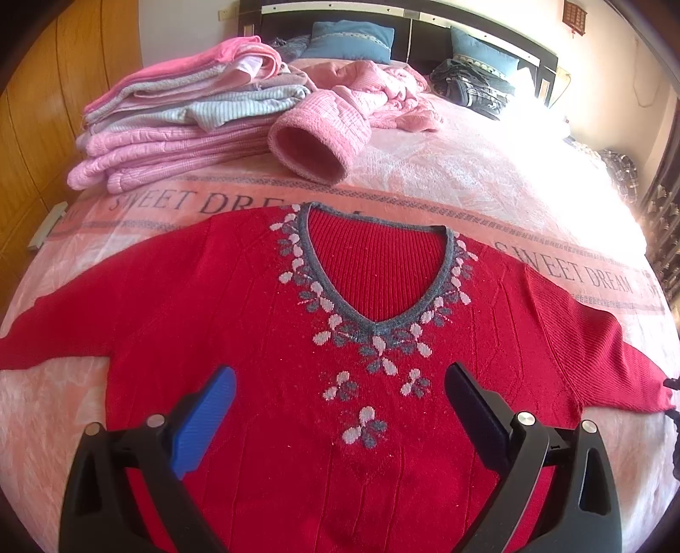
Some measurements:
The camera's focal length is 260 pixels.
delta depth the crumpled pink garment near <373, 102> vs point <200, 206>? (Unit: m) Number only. 0.170
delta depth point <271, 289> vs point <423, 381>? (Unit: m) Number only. 0.044
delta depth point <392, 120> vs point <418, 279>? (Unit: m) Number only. 0.251
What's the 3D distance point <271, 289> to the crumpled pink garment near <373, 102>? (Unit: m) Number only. 0.488
